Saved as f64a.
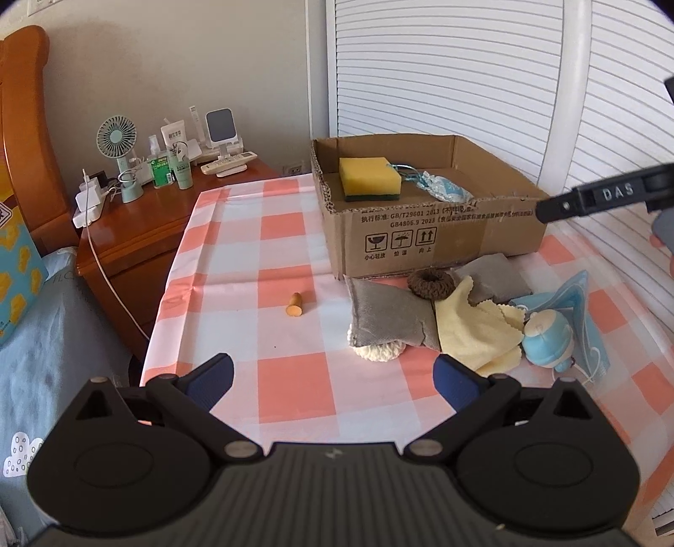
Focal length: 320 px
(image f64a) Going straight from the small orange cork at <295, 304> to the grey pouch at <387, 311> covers 8.2 cm.
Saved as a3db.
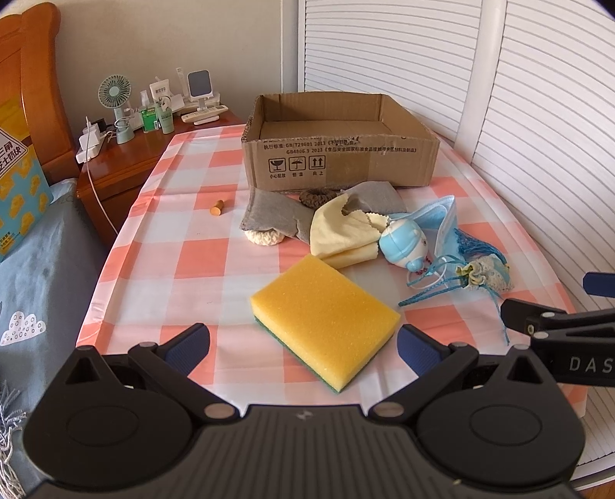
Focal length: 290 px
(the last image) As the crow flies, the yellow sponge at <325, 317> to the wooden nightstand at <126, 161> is 64.5 cm.
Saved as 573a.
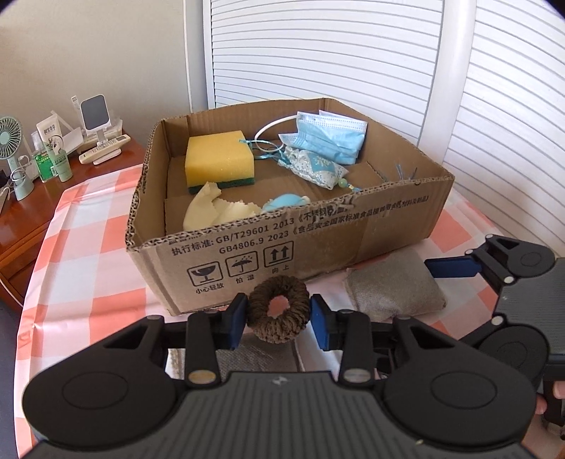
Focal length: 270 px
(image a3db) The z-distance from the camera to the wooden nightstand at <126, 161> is 57.9 cm.
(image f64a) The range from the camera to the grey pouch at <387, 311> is 23.5 cm.
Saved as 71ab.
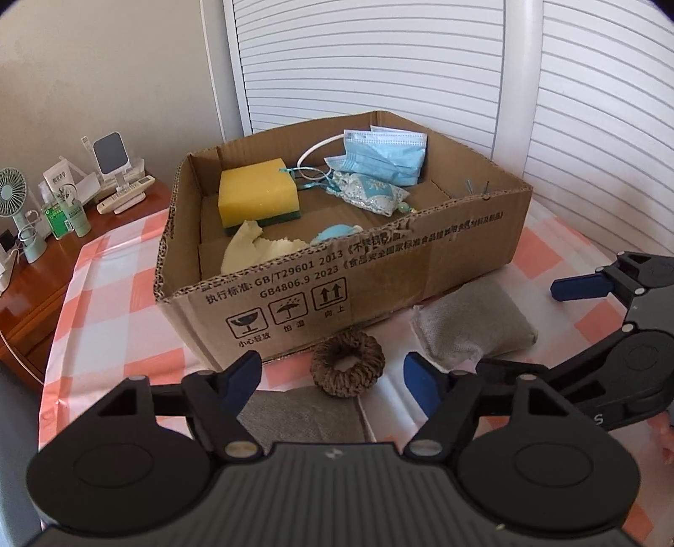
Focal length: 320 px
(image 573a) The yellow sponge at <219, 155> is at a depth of 25.4 cm.
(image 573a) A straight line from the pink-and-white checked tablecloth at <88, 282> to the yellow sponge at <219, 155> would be 18.0 cm long.
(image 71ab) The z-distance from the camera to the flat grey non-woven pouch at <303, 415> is 14.6 cm.
